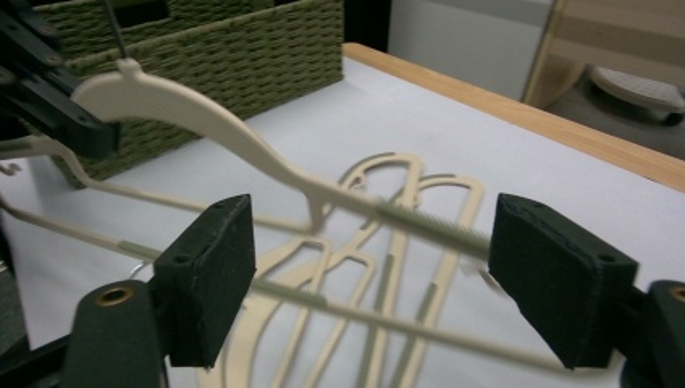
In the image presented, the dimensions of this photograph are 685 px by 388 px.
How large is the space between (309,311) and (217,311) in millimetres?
188

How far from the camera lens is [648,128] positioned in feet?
4.739

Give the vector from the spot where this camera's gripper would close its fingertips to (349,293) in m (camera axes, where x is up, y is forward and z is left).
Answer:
(-0.068, 0.150, 0.003)

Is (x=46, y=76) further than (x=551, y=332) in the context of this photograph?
Yes

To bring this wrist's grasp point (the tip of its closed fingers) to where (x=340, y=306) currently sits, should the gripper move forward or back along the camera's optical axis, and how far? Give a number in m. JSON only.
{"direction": "forward", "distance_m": 0.140}

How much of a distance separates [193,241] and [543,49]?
154.0 centimetres

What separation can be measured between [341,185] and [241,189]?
0.101m

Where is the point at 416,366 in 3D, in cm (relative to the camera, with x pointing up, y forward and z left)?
(-10.9, 22.0, -4.7)

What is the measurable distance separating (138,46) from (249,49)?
0.390ft

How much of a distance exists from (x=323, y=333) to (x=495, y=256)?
6.74 inches

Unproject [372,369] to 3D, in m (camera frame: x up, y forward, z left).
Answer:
(-0.111, 0.221, -0.019)

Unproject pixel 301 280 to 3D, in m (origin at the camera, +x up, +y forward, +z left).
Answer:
(-0.067, 0.270, 0.031)

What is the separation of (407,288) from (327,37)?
359 millimetres

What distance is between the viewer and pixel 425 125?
429mm

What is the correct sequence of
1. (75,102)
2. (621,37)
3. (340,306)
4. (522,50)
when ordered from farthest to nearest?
(522,50) > (621,37) > (340,306) > (75,102)

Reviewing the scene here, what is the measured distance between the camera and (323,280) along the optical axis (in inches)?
10.72

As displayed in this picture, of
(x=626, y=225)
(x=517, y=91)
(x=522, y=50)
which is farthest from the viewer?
(x=517, y=91)

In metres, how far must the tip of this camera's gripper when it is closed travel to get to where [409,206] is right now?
0.216

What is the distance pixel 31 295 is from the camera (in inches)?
10.73

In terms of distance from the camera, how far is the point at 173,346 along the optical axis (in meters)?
0.069

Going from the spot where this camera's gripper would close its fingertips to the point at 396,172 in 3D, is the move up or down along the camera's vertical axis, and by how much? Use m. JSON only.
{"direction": "up", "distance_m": 0.029}

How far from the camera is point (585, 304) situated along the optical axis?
0.068 m

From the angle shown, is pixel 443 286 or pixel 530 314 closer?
pixel 530 314

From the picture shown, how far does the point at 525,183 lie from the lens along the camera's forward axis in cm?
34.5

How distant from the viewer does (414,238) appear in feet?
0.981

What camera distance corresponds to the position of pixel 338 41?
48.9 centimetres

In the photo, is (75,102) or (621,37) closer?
(75,102)
